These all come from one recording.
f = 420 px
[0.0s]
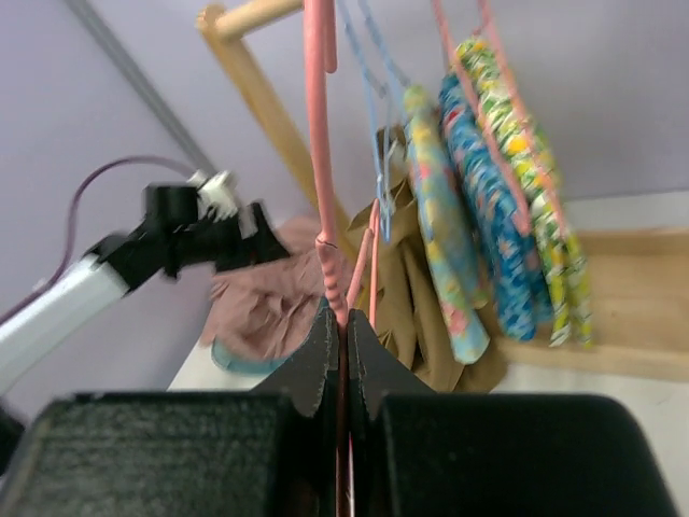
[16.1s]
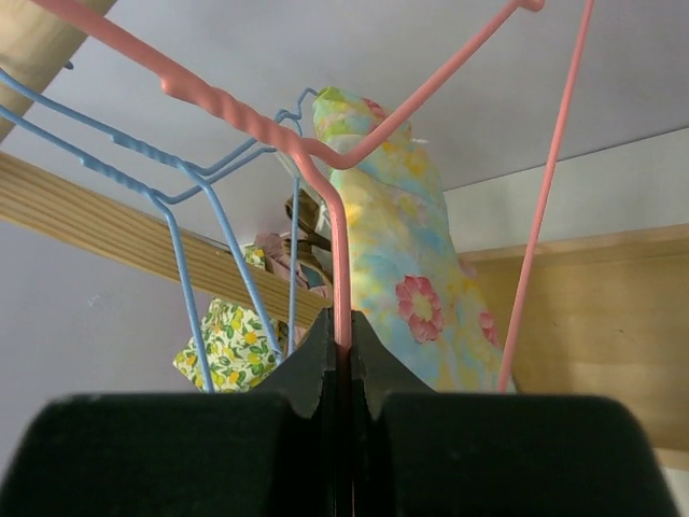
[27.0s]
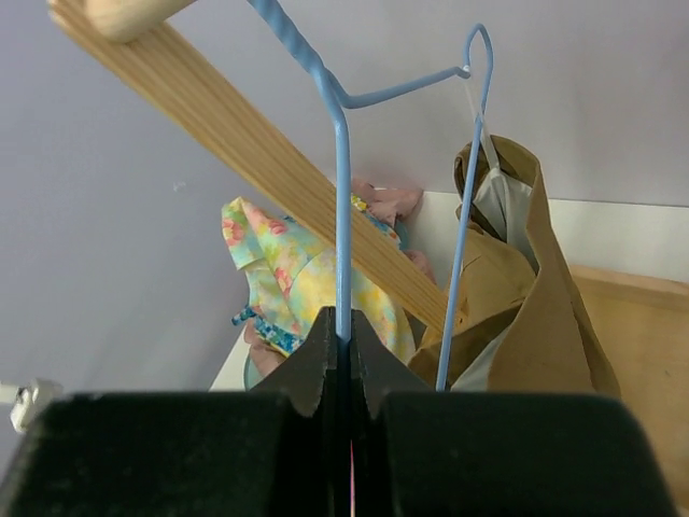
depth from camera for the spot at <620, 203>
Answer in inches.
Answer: 23.2 in
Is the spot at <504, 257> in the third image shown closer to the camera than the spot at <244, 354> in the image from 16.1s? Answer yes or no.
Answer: yes
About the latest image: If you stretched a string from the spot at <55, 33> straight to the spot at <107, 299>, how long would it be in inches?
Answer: 17.0 in
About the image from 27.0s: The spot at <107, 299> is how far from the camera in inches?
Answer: 29.7 in
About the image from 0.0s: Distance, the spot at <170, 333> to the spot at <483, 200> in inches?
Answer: 33.8 in
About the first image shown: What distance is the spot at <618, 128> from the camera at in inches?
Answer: 27.3 in
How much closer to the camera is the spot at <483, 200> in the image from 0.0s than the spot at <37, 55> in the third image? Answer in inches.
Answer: 8.2 in
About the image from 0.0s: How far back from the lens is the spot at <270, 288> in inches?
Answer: 36.2 in
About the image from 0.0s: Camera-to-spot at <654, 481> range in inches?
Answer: 1.2 in
